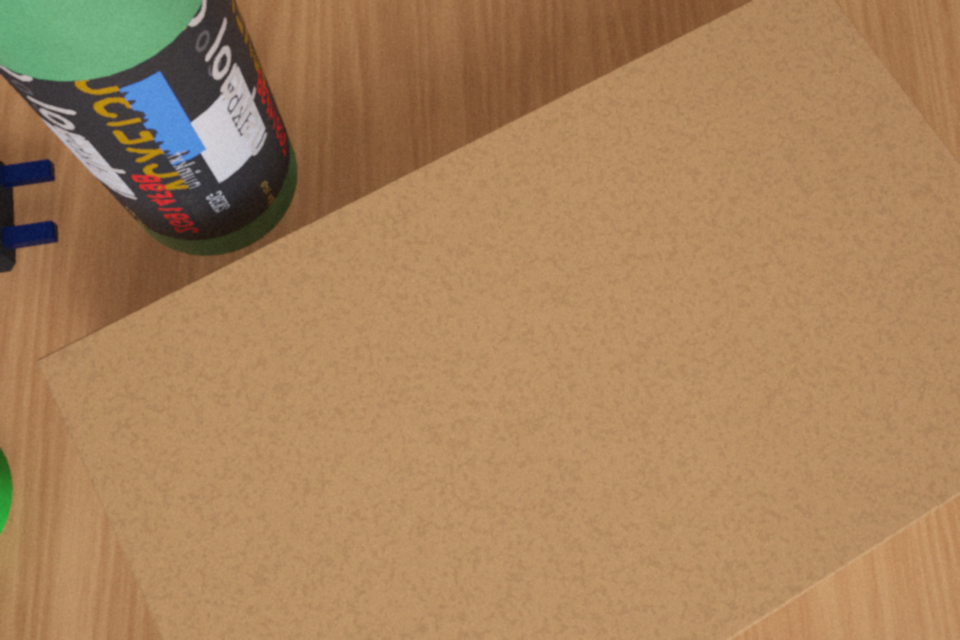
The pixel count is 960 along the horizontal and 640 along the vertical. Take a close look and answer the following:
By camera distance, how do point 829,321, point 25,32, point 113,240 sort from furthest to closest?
point 113,240 → point 829,321 → point 25,32

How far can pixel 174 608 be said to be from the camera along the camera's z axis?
0.729ft

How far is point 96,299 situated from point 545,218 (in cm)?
15.3

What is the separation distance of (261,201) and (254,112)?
0.040 m

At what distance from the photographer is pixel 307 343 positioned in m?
0.241

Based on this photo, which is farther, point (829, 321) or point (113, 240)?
point (113, 240)

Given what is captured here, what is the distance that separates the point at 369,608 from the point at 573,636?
5.1 cm

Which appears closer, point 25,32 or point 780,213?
point 25,32

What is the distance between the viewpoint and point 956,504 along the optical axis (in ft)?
0.932

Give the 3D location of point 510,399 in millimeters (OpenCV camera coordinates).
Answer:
(8, 21, 239)

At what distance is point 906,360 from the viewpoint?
0.244 m

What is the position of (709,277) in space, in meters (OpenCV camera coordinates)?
(0.064, -0.012, 0.249)

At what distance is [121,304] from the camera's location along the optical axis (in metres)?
0.295

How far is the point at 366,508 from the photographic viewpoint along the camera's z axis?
0.230m

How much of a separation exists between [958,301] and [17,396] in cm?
28.6

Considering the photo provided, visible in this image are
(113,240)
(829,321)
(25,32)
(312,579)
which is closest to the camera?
(25,32)

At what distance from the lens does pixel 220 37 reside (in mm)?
213

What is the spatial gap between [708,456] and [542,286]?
64 mm

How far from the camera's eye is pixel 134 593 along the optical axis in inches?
10.66

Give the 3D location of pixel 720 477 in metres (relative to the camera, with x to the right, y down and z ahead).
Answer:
(0.063, 0.041, 0.234)

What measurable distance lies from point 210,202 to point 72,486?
10.0cm

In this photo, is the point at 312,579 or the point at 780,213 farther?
the point at 780,213

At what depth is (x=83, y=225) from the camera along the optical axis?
302 millimetres
